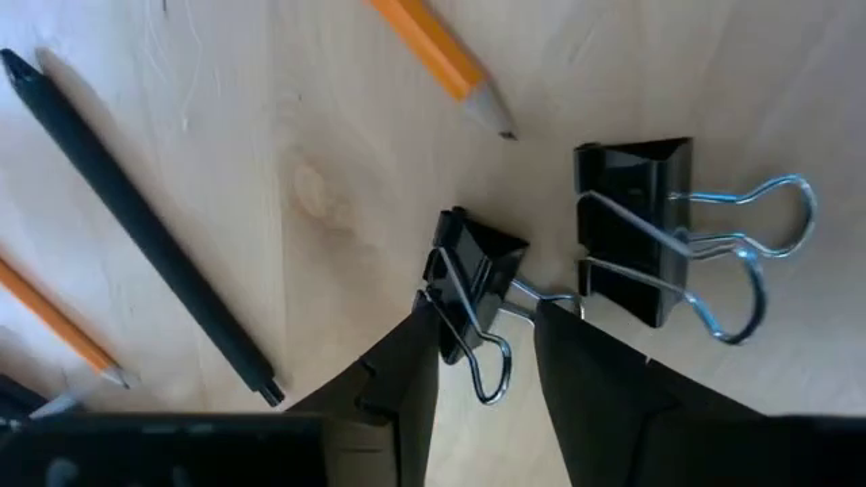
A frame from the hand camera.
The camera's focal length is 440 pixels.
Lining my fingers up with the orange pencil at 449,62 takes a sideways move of 0.8 centimetres left.
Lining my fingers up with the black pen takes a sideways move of 13.5 centimetres left.
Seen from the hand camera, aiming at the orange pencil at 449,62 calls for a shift up.
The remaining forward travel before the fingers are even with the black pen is 4.8 centimetres.
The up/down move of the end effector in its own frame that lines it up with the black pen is 5.3 centimetres up.
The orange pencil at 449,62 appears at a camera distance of 8.5 centimetres.
